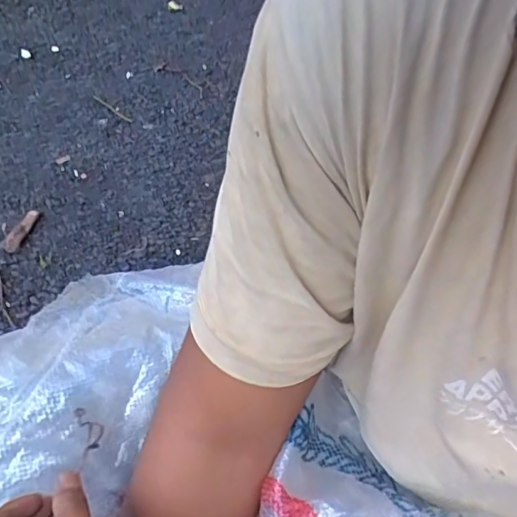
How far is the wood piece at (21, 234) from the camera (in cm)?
69.3
